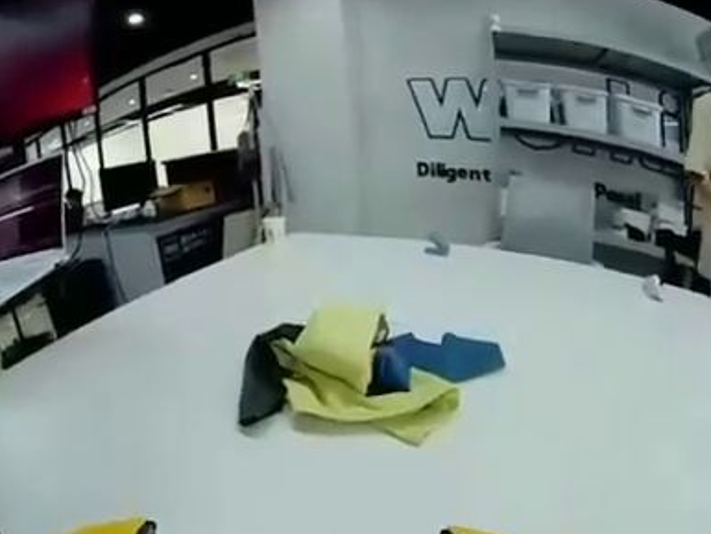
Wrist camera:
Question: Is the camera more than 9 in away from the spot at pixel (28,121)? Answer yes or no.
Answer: Yes.

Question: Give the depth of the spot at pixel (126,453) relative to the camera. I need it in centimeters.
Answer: Approximately 32 cm.

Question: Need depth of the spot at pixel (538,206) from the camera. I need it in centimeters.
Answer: Approximately 177 cm.

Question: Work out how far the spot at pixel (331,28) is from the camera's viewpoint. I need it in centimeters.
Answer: Approximately 250 cm.

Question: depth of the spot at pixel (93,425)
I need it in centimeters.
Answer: Approximately 35 cm.

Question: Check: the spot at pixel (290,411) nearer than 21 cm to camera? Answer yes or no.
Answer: No.

